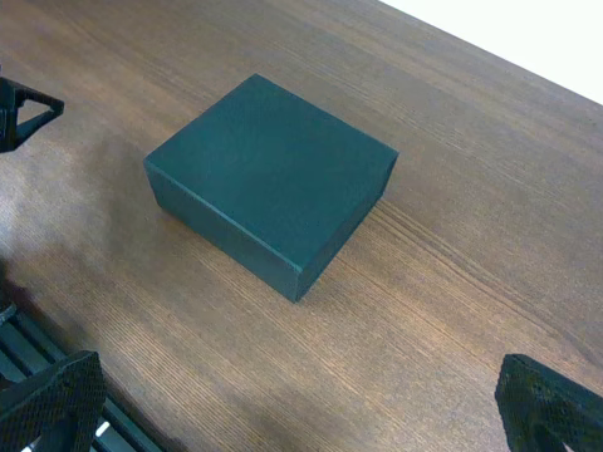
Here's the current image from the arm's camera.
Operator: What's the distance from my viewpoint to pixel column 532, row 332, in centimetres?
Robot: 43.5 cm
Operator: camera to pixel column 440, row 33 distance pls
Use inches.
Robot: 27.9 in
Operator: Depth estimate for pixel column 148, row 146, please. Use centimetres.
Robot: 53.4 cm
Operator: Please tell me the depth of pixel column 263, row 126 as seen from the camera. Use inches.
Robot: 17.7 in
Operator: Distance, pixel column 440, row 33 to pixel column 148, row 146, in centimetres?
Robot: 53.1 cm
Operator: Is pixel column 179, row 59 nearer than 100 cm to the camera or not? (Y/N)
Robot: Y
